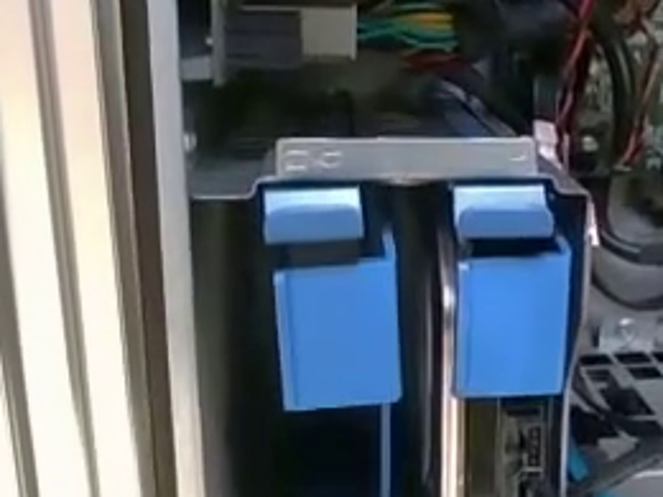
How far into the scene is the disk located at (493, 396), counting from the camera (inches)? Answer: 6.8 inches
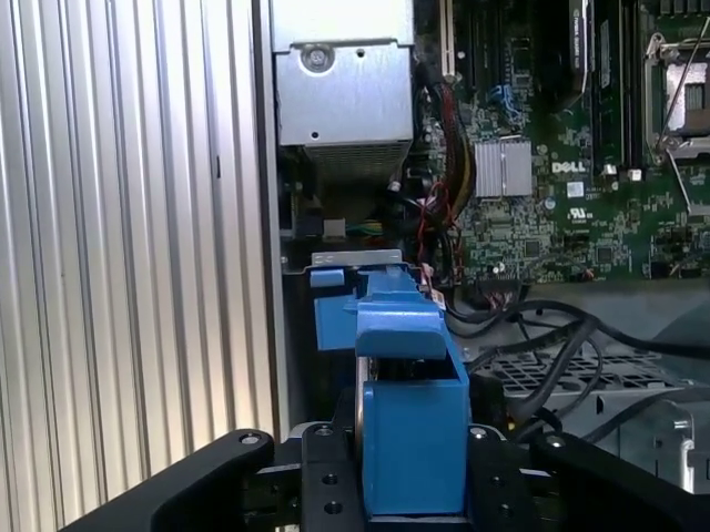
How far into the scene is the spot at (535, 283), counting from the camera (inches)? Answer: 14.0 inches
